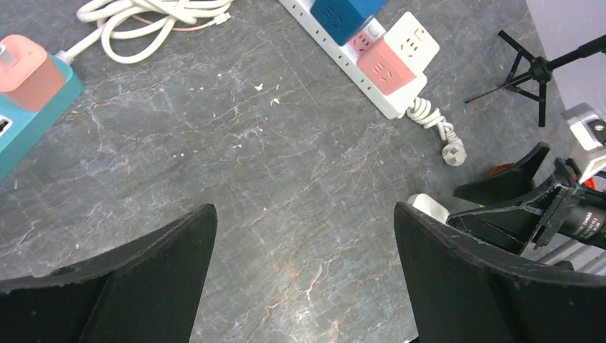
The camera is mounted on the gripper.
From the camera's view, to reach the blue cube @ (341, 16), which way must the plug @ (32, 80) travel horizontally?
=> right
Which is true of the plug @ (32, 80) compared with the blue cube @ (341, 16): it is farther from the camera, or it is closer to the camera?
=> closer
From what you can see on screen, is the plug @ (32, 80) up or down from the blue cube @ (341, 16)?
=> down
